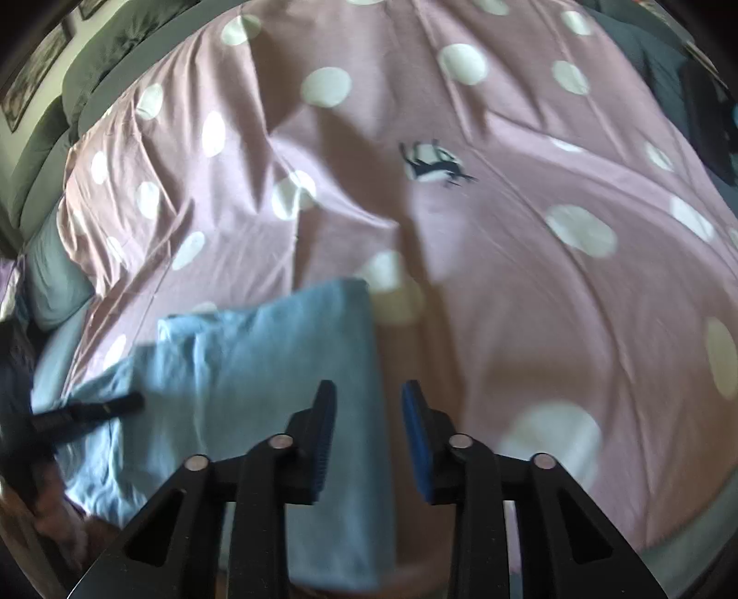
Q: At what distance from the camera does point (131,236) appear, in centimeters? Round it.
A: 41
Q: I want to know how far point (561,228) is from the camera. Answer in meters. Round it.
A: 0.19
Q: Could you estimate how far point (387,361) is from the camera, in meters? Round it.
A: 0.19
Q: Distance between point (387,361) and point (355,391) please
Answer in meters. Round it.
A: 0.04
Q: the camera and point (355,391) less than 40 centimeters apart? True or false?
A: true
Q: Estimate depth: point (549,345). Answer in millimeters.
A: 151
